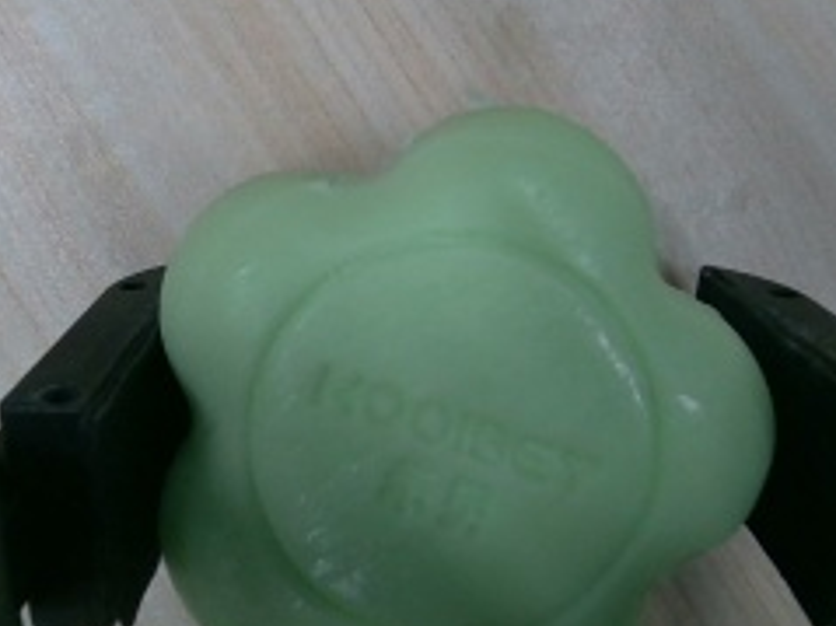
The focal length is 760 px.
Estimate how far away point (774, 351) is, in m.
0.078
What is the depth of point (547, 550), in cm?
6.5
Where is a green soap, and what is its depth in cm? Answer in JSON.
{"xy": [480, 438], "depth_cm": 6.5}
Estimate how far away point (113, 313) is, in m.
0.080
